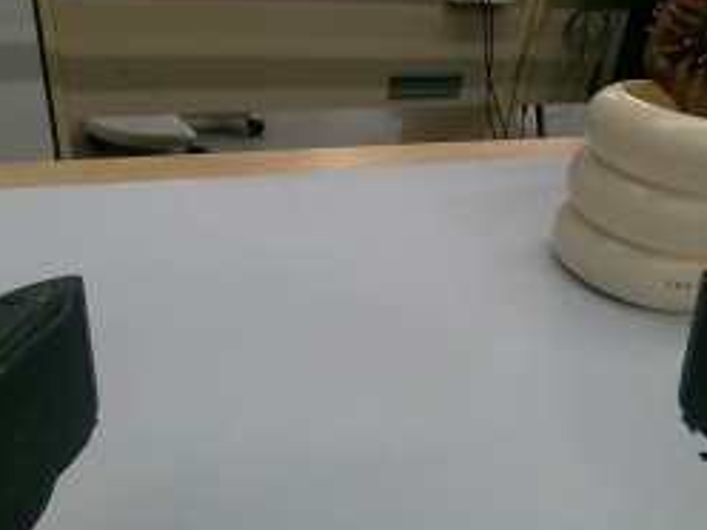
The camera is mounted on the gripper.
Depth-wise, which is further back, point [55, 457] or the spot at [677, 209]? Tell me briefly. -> It would be the spot at [677, 209].
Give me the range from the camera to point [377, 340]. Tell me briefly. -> Estimated at 0.280 metres.
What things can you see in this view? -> A ringed pot with a brown object in it, a table with a pale surface, cables, and gripper fingers
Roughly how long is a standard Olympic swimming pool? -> 50 metres
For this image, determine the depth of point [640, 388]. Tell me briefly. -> Roughly 0.272 metres from the viewpoint.
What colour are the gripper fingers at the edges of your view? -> Black
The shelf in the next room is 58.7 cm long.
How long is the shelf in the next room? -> The shelf in the next room is 58.7 cm long.
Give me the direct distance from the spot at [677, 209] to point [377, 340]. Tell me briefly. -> The distance is about 0.155 metres.
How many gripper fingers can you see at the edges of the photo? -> Two
